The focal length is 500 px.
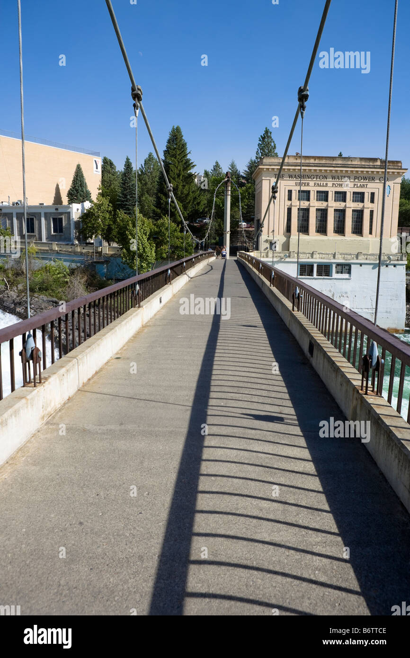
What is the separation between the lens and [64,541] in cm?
304

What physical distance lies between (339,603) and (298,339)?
22.1ft

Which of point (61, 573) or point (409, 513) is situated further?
point (409, 513)

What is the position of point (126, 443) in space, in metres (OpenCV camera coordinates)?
(-0.71, 1.03, 4.48)

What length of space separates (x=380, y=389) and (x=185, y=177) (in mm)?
76503

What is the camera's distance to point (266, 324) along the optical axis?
11391mm

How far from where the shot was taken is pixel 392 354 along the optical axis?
4.20 metres

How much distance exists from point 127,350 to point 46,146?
77956 millimetres

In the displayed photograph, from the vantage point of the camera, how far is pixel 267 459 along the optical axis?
4.19 m

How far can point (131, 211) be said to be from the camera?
72.2m

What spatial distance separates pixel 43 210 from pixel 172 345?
68.9m

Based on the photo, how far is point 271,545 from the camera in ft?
9.94

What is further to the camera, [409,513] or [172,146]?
[172,146]

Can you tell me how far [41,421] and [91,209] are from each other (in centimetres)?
6497

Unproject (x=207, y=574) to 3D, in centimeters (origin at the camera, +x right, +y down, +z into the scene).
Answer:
(1, 136, 275)

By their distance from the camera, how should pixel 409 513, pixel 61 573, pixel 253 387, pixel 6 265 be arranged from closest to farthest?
1. pixel 61 573
2. pixel 409 513
3. pixel 253 387
4. pixel 6 265

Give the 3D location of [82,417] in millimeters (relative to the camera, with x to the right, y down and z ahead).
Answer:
(-1257, 907, 5113)

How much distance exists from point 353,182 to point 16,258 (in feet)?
150

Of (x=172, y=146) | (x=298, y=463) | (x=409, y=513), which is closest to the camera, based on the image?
(x=409, y=513)

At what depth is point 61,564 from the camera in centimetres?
282

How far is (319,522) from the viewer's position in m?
3.29

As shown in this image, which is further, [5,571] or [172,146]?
[172,146]

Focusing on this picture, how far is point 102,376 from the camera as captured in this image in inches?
262
